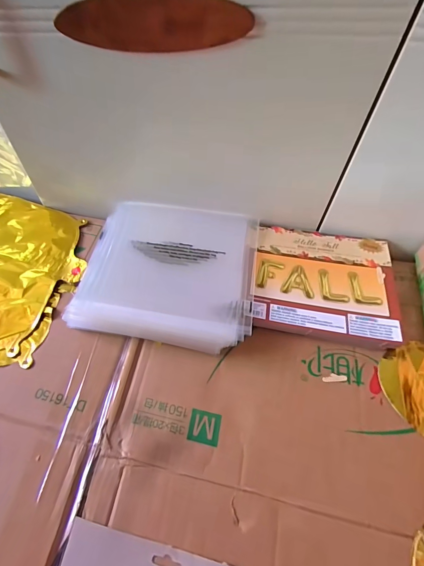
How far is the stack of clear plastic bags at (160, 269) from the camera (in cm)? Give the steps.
Edge pixels: (74, 293), (252, 325)
Actual span ~ 25.6 cm
Apparent span = sqrt((252 - 74)**2 + (325 - 293)**2) = 181 px
Focal length ~ 330 px
Distance from the camera = focal length * actual span / apparent span = 330 * 25.6 / 181 = 46.7 cm
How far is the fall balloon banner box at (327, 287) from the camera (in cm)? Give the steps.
Edge pixels: (253, 287), (395, 287)
Actual span ~ 19.2 cm
Apparent span = 395 - 253 = 142 px
Distance from the camera = focal length * actual span / apparent span = 330 * 19.2 / 142 = 44.6 cm
